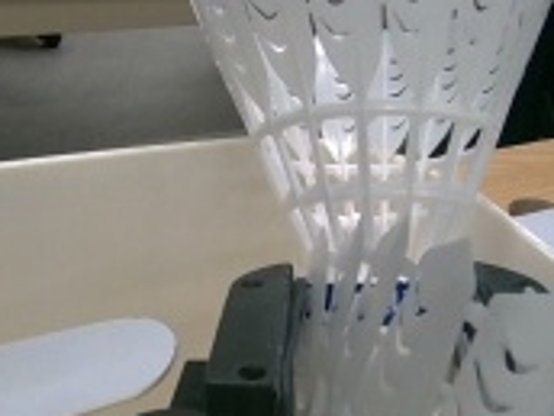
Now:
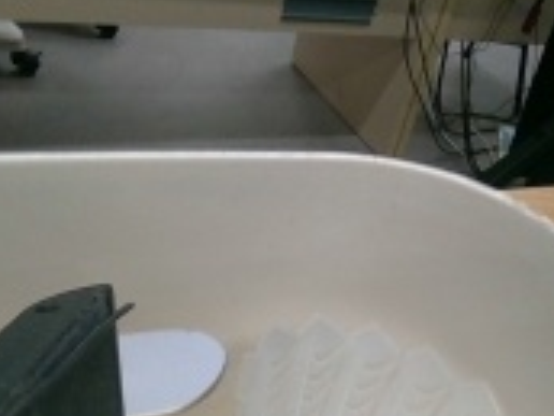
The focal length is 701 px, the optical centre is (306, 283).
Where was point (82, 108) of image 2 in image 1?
[33, 120]
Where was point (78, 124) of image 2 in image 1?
[32, 137]
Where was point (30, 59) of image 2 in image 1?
out of view
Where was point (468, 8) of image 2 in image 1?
out of view
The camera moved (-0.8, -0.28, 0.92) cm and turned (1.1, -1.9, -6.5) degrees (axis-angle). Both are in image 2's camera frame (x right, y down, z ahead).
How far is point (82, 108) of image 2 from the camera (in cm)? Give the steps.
In image 1: (33, 120)
Lens distortion: small
With the camera's turn undone = (33, 120) rotated by (-1.1, 1.9, 6.5) degrees = (80, 108)
Parallax in x = 80 - 82 = -2 px, too small to triangulate
Depth ≈ 161.0 cm
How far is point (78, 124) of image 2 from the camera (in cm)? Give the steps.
In image 1: (32, 137)
Lens distortion: small
With the camera's turn undone = (32, 137) rotated by (-1.1, 1.9, 6.5) degrees = (77, 124)
Parallax in x = 77 - 78 = -1 px, too small to triangulate
Depth ≈ 155.9 cm
